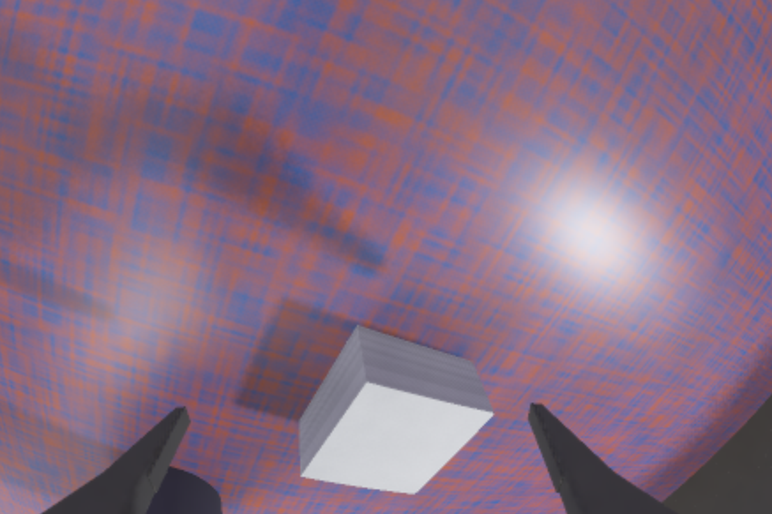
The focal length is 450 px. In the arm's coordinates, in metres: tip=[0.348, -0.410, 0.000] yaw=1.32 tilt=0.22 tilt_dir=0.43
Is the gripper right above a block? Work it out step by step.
Block: at (389, 414)
Where the gripper would land: (343, 333)
Offset right in the picture ≈ 0.011 m
Offset up in the picture ≈ -0.013 m
Picture right, in the arm's axes = (cos(yaw), sin(yaw)) = (cos(1.32), sin(1.32)) = (0.248, 0.969)
Picture up, in the arm's axes = (-sin(yaw), cos(yaw)) = (-0.969, 0.248)
Move = offset right × picture right + offset up × picture up = 0.011 × (0.248, 0.969) + (-0.013) × (-0.969, 0.248) = (0.015, 0.007) m
Goal = tip + move = (0.348, -0.410) + (0.015, 0.007) = (0.363, -0.403) m
Length of the move = √(0.015² + 0.007²) = 0.017 m
Lined up (within 0.02 m)? 0.017 < 0.02, so yes
